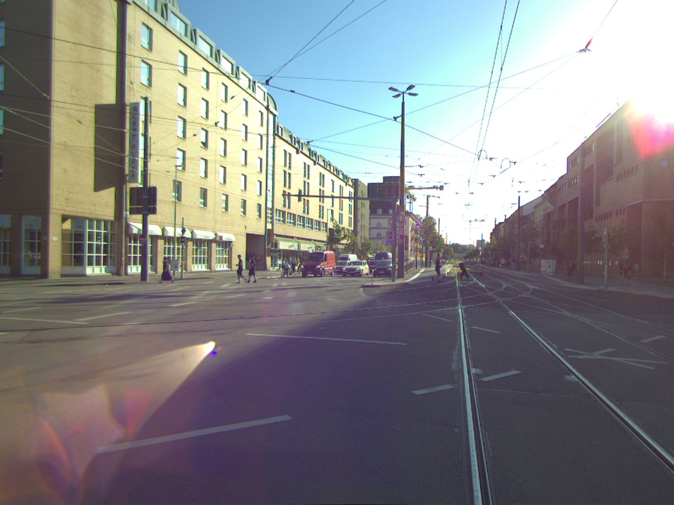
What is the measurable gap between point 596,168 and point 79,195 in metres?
66.6

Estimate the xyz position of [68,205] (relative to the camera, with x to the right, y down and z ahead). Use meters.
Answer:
(-17.05, -2.83, 27.34)

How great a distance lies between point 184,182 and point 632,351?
37.6 meters

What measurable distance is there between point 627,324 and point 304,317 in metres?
7.75

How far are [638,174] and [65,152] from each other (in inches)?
2167

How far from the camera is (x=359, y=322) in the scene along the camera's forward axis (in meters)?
9.32

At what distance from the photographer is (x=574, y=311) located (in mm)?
11566

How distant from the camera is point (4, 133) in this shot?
27694 mm

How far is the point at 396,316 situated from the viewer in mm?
10453

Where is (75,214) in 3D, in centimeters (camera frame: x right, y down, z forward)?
(-1702, -236, 2804)

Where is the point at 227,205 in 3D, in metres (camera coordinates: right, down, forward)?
(-11.73, -4.86, 45.35)

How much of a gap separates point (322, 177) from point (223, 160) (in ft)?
110

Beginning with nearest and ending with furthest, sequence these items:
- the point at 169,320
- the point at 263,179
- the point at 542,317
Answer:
the point at 169,320, the point at 542,317, the point at 263,179

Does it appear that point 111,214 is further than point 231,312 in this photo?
Yes

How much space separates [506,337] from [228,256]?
41.1 meters

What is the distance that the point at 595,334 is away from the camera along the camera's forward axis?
8.00 meters

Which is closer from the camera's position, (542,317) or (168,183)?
(542,317)

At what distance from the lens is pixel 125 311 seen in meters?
11.0

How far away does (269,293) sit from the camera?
16283 millimetres

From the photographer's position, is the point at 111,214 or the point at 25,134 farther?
the point at 111,214

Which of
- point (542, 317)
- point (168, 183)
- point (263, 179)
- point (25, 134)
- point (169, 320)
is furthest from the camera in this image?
point (263, 179)

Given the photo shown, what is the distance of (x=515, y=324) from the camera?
9315mm

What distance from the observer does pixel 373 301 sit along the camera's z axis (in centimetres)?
1371
